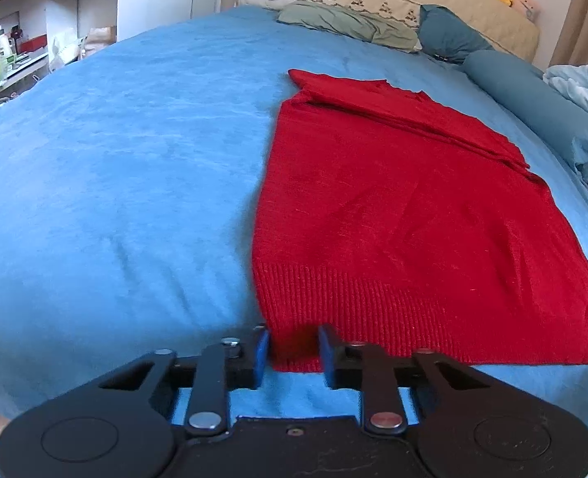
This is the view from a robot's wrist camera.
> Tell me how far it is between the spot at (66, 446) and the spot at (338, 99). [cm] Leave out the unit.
44.7
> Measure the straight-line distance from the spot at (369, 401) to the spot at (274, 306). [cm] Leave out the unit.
10.6
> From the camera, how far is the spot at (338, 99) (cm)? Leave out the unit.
40.0
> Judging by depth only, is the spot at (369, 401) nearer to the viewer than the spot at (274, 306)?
Yep
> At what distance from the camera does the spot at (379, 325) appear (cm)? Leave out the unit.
16.8
